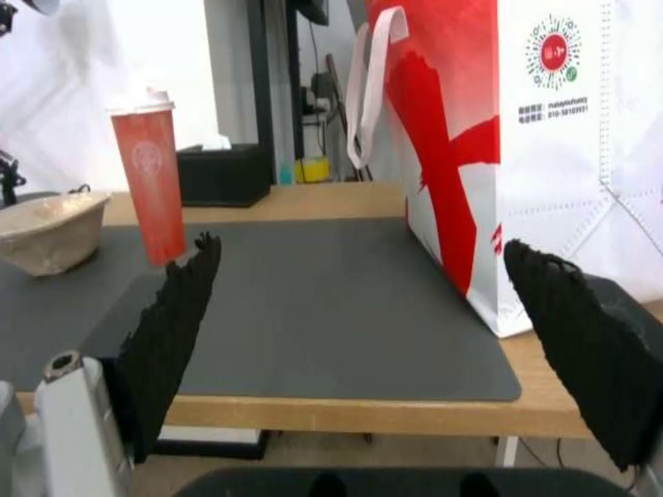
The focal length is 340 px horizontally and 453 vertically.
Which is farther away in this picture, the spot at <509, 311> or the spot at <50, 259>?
the spot at <50, 259>

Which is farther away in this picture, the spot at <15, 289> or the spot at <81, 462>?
the spot at <15, 289>

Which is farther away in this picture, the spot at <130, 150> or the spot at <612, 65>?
the spot at <130, 150>

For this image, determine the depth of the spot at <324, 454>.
50.5 in

